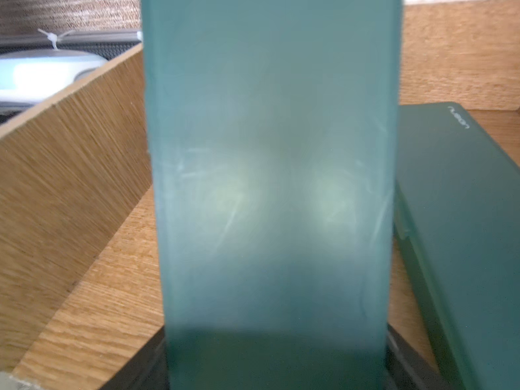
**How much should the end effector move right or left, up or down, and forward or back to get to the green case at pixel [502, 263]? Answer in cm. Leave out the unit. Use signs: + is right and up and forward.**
[9.6, 2.1, 1.2]

